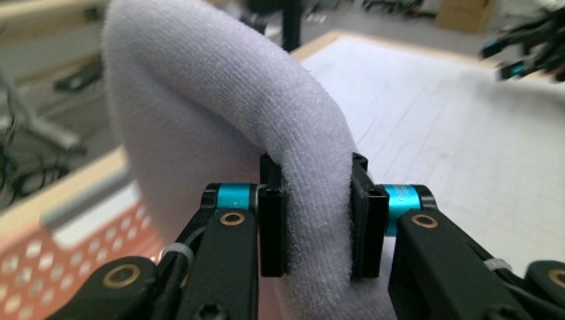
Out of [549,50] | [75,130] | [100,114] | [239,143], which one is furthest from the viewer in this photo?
[100,114]

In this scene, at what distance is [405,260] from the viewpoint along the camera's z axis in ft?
0.230

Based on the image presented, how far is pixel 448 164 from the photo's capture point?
1.282ft

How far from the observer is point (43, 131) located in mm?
1417

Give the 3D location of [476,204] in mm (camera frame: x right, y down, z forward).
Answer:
(229, 54, 336)

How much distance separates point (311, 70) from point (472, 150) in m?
0.349

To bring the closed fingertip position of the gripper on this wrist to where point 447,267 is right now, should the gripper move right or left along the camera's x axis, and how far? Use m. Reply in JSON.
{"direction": "right", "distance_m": 0.021}

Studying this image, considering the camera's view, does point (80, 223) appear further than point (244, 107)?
Yes

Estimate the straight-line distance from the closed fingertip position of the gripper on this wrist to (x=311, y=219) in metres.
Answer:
0.034

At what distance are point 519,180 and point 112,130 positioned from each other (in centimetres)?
167.2

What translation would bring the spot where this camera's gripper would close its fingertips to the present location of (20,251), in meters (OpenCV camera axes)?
(-0.214, 0.065, 0.111)

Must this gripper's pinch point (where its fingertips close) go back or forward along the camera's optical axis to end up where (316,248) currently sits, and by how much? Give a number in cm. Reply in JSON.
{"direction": "back", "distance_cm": 3.3}

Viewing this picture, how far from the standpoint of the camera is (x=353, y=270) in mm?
82

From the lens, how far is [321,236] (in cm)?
8.0

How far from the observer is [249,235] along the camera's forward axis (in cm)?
6.5

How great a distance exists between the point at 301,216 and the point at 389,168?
334 millimetres

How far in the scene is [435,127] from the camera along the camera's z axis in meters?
0.460

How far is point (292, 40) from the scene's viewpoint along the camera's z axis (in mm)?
1588

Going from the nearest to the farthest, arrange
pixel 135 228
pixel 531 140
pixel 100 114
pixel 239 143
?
1. pixel 239 143
2. pixel 135 228
3. pixel 531 140
4. pixel 100 114

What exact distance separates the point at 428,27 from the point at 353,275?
11.649 feet

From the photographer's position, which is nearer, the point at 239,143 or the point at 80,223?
the point at 239,143

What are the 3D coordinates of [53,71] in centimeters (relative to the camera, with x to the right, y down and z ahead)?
(-155.3, -59.7, 195.2)

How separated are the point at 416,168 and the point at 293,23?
1.364 meters

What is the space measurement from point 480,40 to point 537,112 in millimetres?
2756

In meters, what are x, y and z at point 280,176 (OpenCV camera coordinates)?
(0.000, 0.005, 0.083)

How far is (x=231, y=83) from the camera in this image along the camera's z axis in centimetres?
8.6

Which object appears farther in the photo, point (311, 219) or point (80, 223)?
point (80, 223)
